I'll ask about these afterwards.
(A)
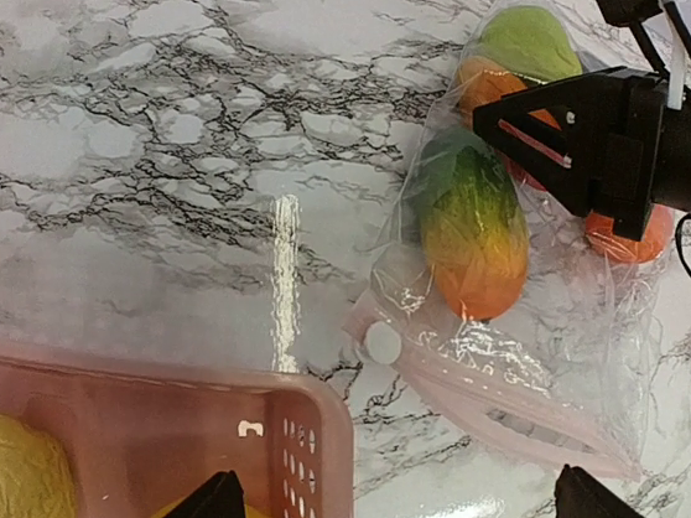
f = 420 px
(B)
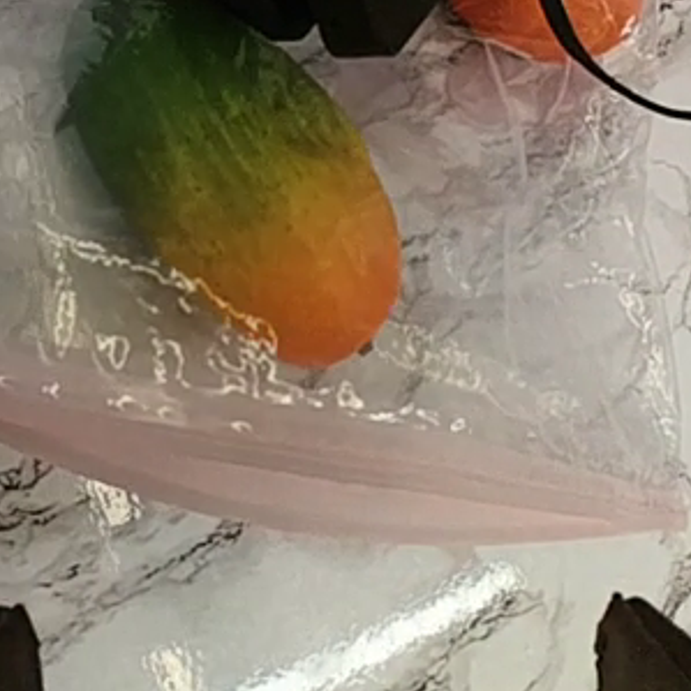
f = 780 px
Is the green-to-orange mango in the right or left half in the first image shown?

right

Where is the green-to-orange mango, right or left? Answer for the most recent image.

left

